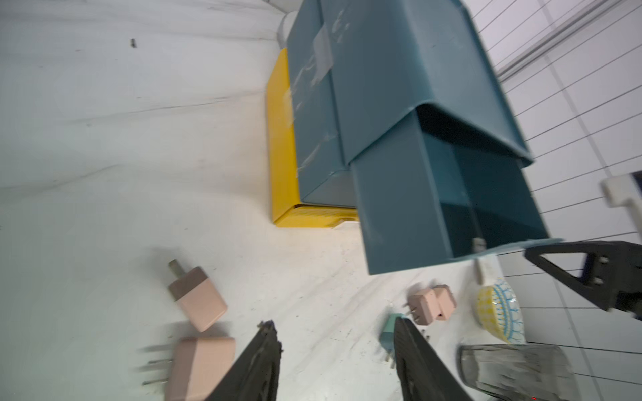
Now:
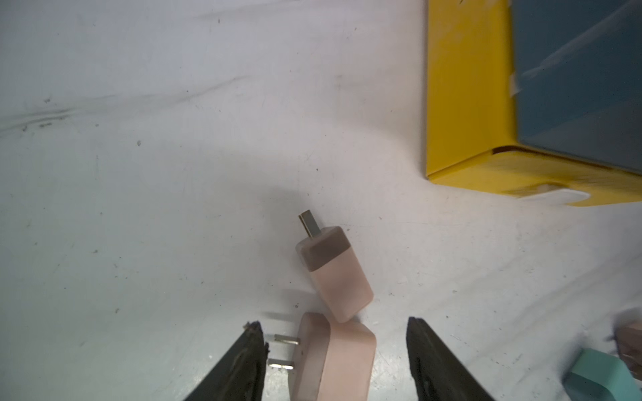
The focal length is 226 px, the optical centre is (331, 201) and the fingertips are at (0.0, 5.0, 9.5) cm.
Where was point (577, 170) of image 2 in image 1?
[345, 210]
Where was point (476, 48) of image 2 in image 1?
[285, 149]
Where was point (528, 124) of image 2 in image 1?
[303, 192]
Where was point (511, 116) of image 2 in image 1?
[297, 188]
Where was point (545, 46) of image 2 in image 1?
[303, 156]
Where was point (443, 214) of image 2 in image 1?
[289, 246]
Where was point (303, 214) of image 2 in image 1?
[170, 262]
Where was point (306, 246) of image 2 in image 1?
[175, 284]
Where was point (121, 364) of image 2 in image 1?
out of view
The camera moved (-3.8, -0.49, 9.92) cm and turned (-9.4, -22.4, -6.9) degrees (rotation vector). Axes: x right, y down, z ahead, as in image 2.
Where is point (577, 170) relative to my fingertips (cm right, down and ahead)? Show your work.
Same point in image 1: (345, 210)
Lens distortion: small
With the camera's turn undone = (345, 210) rotated by (9.4, 22.4, 6.9) degrees = (442, 179)
Shift in x = 442 - 577 = -135 px
Pixels from centre = 442 - 331 = 111 px
Depth = (focal length * move right - pixels from centre * move ahead) / shift = (226 * (-3.8) - 111 * 9.92) / (-135) = (-858.8 - 1101.12) / (-135) = -1959.92 / (-135) = 14.5 cm
Right of the camera = (x - centre x) * depth / focal length = (577 - 331) * 14.5 / 226 = 15.8 cm
Down from the camera = (y - centre y) * depth / focal length = (170 - 201) * 14.5 / 226 = -2.0 cm
Offset = (right, down, depth) - fingertips = (15.8, -2.0, 14.5) - (0.0, 5.0, 9.5) = (15.8, -7.0, 5.0) cm
If I closed now, would that point be between the fingertips? no
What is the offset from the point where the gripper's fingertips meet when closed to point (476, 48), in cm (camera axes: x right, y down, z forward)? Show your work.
Same point in image 1: (285, 149)
Lens distortion: small
With the camera's turn undone = (285, 149) rotated by (9.4, 22.4, 6.9) degrees = (384, 107)
Shift in x = 384 - 476 = -92 px
Pixels from centre = 384 - 331 = 53 px
Depth = (focal length * move right - pixels from centre * move ahead) / shift = (226 * (-3.8) - 53 * 9.92) / (-92) = (-858.8 - 525.76) / (-92) = -1384.56 / (-92) = 15.0 cm
Right of the camera ≈ 9.7 cm
Down from the camera ≈ -9.5 cm
Offset = (right, down, depth) - fingertips = (9.7, -9.5, 15.0) - (0.0, 5.0, 9.5) = (9.7, -14.5, 5.5) cm
If I closed now, would that point be between the fingertips? no
